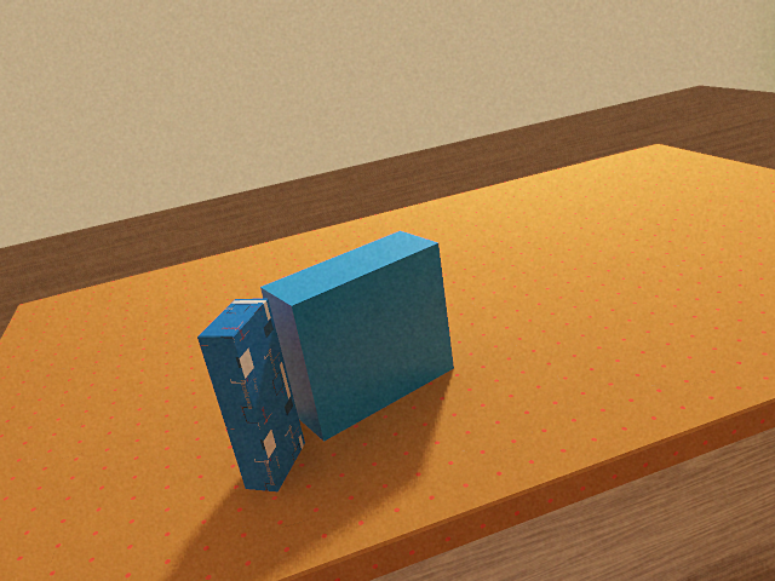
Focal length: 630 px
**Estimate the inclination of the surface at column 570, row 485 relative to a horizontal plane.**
90°

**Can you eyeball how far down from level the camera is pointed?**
25°

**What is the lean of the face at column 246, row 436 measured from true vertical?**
0°

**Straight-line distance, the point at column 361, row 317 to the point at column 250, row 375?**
4 inches

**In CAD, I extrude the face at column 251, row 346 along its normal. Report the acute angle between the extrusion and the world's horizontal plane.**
0°

